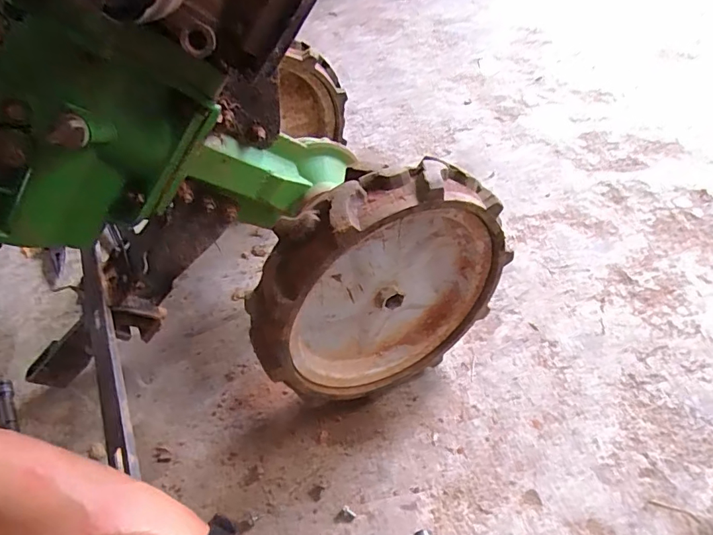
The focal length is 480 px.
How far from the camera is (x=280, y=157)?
0.64m

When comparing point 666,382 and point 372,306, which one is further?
point 666,382

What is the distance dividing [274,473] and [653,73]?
1.24 meters

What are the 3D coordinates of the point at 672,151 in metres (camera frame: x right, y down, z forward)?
(0.631, -0.230, 0.950)

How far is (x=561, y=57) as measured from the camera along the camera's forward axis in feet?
4.00

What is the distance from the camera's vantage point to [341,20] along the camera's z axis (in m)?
1.51

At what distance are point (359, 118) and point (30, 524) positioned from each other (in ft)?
3.22

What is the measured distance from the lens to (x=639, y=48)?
1.24 m

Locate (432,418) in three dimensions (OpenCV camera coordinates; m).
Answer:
(0.100, 0.196, 0.622)

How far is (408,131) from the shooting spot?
3.519 feet

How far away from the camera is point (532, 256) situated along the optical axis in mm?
783

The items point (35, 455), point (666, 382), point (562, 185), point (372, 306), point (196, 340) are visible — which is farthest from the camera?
point (562, 185)

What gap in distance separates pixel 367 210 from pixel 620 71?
1.05 meters

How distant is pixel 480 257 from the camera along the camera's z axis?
0.58m

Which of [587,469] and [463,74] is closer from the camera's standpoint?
[587,469]

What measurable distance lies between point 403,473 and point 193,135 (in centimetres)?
46.3

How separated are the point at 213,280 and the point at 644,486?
675 millimetres

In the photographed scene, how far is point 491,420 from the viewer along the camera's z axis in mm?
617

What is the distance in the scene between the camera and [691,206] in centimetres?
84.2

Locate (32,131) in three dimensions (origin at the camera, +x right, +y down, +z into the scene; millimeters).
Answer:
(-289, -121, 424)

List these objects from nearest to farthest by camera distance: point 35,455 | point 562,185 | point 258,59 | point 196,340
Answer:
point 35,455, point 258,59, point 196,340, point 562,185

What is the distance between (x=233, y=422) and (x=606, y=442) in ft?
1.56
